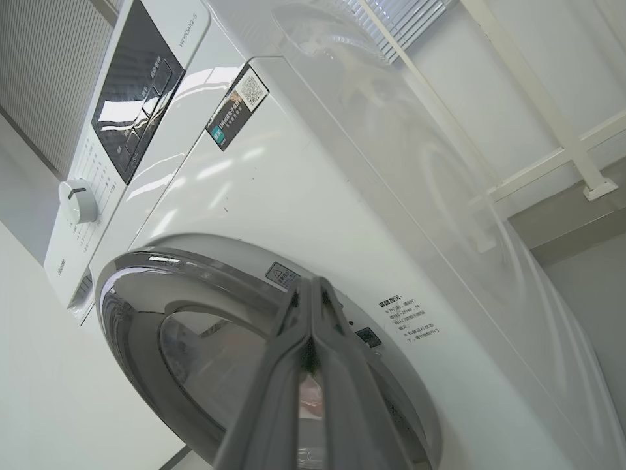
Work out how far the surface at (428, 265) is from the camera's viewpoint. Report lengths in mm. 230 mm
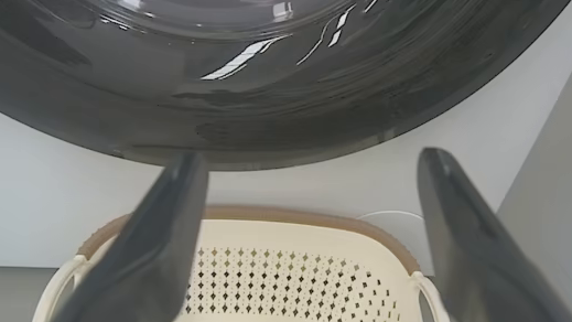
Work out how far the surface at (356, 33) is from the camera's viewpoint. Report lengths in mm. 345 mm
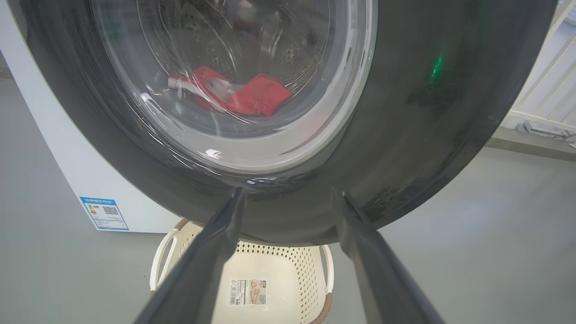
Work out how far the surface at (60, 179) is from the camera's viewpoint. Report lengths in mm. 592 mm
